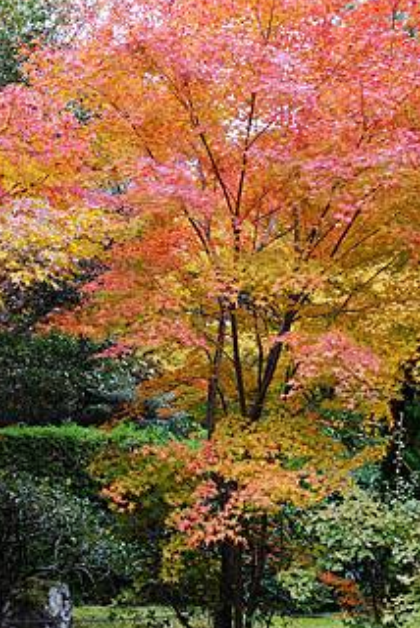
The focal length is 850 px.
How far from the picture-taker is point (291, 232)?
5959 millimetres

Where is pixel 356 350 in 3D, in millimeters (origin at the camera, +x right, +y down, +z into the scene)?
(855, 210, 5061)

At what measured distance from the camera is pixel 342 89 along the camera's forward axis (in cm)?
529

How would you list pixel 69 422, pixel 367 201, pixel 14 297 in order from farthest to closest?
pixel 69 422 → pixel 14 297 → pixel 367 201

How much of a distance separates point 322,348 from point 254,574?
249cm

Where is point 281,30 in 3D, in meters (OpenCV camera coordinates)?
(0.46, -1.84, 5.47)

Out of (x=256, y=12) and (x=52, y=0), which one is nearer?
(x=256, y=12)

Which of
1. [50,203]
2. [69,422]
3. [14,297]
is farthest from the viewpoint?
[69,422]

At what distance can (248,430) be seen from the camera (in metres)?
5.92

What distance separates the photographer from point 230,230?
19.4 ft

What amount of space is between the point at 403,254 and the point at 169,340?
1.70 meters

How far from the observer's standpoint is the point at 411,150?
16.1 ft

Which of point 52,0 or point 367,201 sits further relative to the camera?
point 52,0

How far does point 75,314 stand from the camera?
6891 millimetres

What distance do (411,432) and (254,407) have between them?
3.80 feet

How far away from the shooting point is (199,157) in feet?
19.2

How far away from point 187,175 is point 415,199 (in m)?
1.46

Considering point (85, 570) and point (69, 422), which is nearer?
point (85, 570)

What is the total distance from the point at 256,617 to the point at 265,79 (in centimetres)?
420

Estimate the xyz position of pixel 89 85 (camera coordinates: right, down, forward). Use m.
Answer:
(-0.83, -1.57, 5.71)

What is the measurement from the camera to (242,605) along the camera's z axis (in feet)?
22.5

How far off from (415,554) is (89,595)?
24.5ft

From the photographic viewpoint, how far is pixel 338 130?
206 inches
